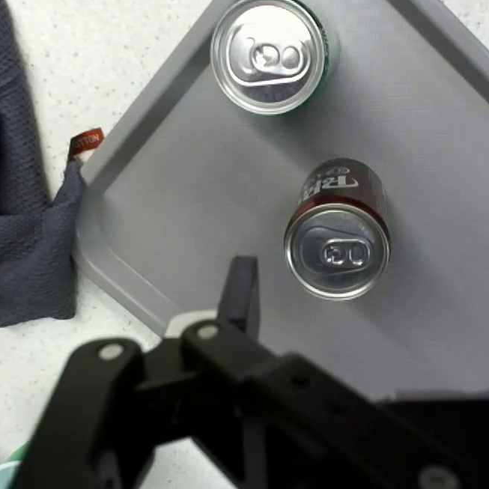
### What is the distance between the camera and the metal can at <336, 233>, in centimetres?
27.8 centimetres.

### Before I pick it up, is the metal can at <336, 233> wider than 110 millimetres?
No.

